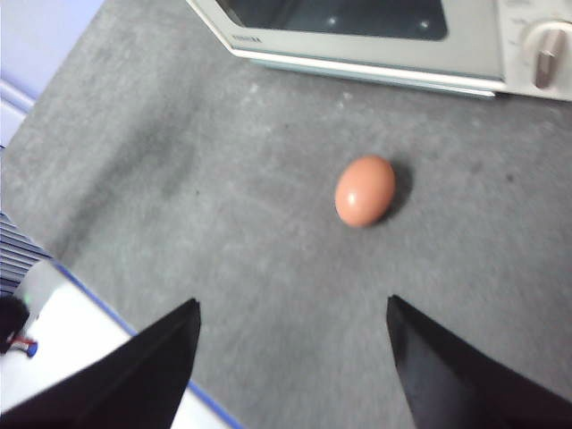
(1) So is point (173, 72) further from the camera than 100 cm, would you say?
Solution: No
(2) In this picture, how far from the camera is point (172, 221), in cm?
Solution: Looks like 44.8 cm.
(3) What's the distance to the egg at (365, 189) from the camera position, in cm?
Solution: It's about 30.5 cm away.
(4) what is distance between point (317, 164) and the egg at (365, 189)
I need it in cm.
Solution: Straight line: 8.9 cm.
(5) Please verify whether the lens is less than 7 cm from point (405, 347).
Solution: No
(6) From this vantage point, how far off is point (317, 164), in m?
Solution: About 0.383 m.
